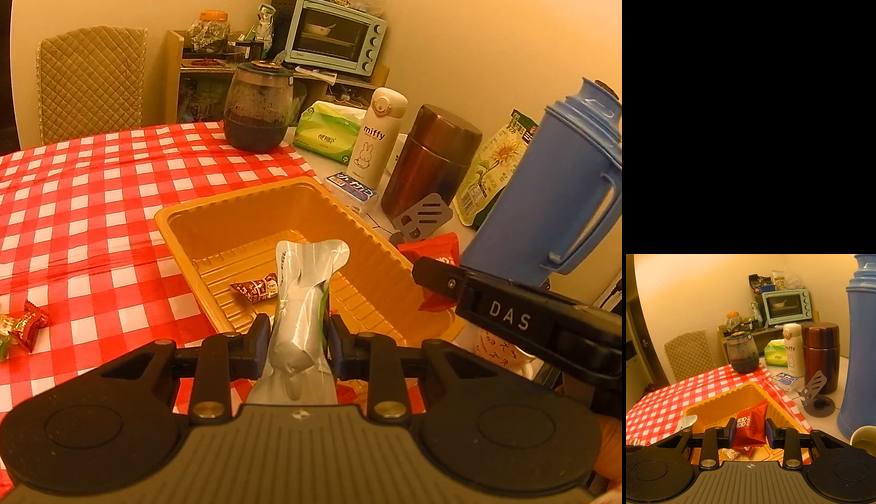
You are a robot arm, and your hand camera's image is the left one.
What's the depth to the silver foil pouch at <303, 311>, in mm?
Approx. 146 mm
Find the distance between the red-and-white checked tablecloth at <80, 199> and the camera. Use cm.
Approx. 35.2 cm
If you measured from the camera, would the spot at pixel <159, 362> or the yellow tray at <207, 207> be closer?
The spot at pixel <159, 362>
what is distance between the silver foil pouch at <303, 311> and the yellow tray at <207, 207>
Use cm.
Approx. 21.6 cm
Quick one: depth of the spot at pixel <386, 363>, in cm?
Approx. 8.3 cm
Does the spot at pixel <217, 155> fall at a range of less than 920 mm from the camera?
Yes
